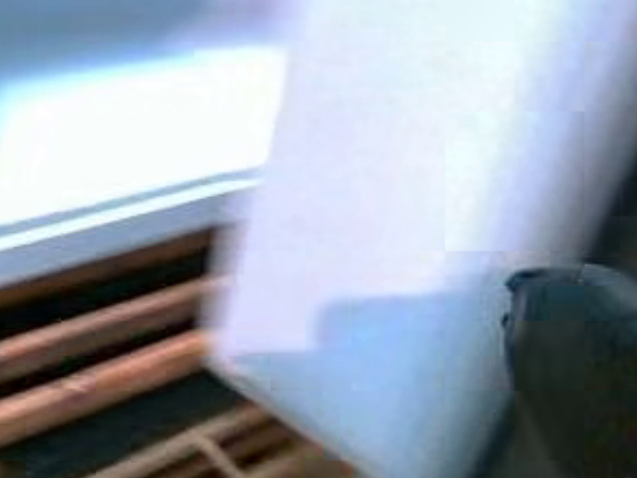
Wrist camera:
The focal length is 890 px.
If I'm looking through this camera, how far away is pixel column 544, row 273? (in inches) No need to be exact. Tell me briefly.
Looks like 4 in.
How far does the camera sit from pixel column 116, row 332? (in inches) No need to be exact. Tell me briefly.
I'd say 14 in.
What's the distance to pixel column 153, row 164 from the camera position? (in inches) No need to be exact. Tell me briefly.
Maybe 17 in.
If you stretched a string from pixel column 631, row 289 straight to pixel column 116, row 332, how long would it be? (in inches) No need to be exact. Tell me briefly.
The distance is about 11 in.
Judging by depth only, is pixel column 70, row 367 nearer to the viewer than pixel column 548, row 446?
No.
